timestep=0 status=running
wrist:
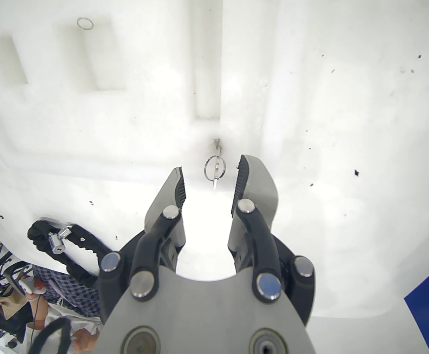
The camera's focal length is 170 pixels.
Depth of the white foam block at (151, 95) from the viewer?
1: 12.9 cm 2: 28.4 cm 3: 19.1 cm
1
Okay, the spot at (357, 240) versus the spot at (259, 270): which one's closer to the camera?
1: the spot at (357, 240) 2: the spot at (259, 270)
2
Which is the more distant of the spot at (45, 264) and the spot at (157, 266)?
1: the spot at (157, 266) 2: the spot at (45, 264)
2
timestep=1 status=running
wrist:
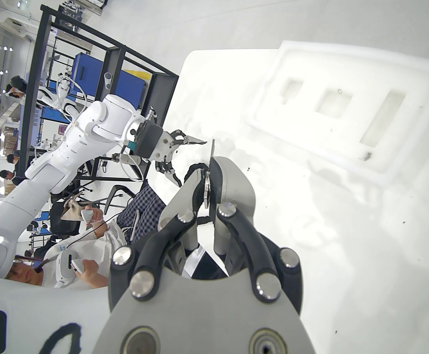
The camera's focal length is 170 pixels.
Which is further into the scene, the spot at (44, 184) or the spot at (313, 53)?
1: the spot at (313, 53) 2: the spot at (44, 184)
2
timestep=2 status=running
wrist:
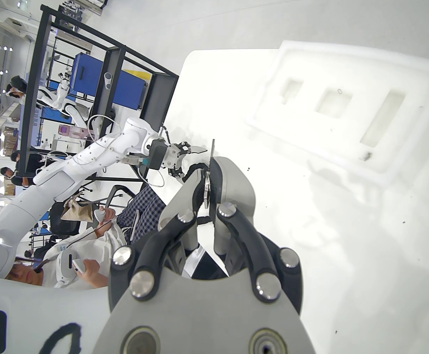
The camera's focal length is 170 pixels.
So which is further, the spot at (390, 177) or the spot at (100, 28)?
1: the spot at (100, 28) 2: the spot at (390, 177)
1
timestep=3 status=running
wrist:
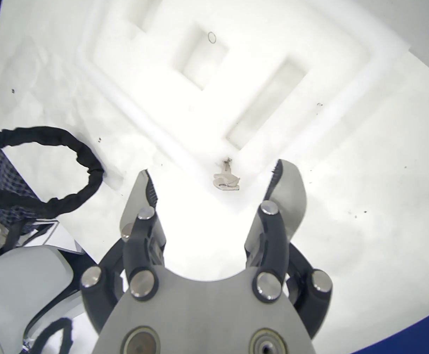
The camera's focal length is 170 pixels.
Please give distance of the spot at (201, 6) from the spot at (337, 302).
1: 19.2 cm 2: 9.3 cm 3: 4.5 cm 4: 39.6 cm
4
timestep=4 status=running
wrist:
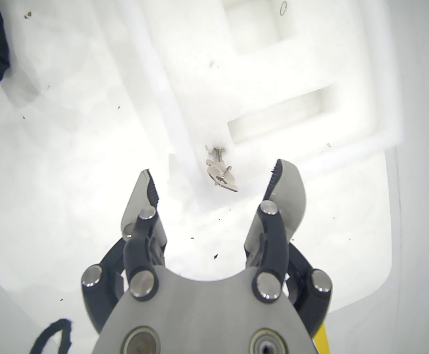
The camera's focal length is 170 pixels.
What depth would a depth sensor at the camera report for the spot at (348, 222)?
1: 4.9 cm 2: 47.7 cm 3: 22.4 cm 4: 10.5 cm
3
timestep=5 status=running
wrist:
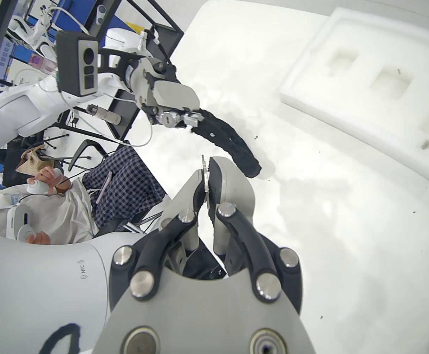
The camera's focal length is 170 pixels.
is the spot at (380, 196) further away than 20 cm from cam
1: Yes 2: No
1
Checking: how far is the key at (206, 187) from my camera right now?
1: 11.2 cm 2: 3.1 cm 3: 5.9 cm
1
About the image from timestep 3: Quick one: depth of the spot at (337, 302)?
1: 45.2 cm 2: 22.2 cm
2
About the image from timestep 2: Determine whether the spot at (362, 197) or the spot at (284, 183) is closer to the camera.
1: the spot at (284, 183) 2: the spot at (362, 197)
2
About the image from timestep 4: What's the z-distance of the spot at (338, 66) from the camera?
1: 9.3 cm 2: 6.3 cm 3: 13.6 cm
3
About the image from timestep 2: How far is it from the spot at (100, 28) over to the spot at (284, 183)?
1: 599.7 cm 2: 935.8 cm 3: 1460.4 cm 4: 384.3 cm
1
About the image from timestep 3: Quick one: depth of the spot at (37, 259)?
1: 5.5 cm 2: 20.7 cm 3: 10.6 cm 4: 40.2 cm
4
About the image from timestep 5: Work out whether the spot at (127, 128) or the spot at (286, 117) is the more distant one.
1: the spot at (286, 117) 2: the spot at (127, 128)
2
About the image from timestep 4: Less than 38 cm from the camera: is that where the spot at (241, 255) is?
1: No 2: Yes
2
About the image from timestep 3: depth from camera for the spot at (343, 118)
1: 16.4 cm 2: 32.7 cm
1
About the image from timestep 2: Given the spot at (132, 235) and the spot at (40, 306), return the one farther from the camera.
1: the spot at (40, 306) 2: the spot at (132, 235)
2
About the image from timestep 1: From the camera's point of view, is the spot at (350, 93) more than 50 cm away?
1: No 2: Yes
1
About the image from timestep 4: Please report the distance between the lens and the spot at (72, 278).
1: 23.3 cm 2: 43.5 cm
1
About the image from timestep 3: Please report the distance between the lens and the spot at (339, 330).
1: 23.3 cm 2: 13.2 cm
1
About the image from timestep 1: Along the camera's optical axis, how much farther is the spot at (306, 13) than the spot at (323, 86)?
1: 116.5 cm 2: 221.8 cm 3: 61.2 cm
3
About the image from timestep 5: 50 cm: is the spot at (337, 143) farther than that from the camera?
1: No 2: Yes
1
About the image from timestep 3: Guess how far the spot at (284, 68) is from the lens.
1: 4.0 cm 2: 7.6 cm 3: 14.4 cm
3
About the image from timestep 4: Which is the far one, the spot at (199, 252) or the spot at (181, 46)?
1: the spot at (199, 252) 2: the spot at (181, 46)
1
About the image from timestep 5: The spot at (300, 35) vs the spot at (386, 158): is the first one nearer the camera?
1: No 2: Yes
1
